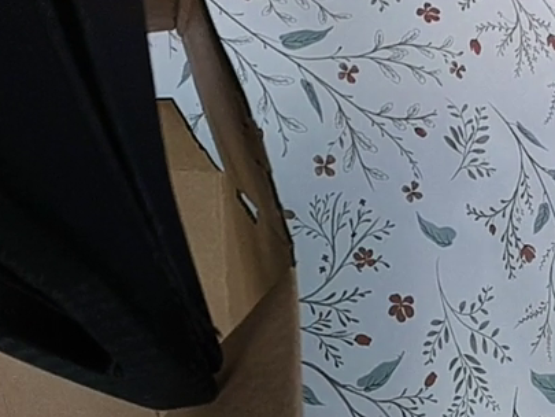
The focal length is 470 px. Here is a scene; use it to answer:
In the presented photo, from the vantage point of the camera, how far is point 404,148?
275 mm

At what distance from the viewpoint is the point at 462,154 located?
0.277m

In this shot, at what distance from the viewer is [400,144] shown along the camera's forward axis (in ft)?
0.903

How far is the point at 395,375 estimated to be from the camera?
25.3cm

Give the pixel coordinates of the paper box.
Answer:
(263, 383)

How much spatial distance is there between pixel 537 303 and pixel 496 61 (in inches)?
6.56

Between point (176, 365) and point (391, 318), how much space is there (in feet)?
0.715

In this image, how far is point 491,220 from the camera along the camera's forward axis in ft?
0.889

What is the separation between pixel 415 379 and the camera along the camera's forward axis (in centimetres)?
25.3

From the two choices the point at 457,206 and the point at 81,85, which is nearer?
the point at 81,85

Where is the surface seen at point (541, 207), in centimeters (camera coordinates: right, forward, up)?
(17.4, 27.4, 0.3)

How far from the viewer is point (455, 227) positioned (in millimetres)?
269

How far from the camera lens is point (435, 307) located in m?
0.260

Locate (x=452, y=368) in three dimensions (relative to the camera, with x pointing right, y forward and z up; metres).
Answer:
(0.105, 0.255, -0.095)

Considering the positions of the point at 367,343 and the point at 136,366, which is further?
the point at 367,343

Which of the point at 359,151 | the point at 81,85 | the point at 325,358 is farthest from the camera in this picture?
the point at 359,151

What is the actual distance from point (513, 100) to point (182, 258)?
0.295 metres

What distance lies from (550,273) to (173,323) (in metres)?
0.286
